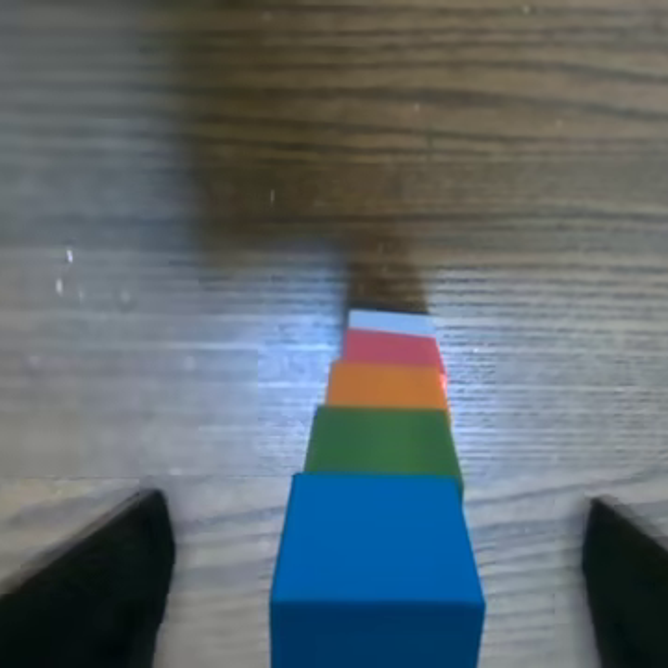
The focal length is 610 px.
Q1. What's the forward offset of the green cube located at [366, 438] from the fingertips along the tool axis, in cm? Format: JSON
A1. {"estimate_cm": 1.7}

Q2. The blue cube located at [373, 596] within 4 cm of the fingers' ends? Format: JSON
A2. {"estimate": true}

Q3. to point at the green cube located at [366, 438] how must the gripper move in left right and up down
Measure in cm. Format: JSON Positive means right and up.
A3. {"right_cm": -0.2, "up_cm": 0.5}

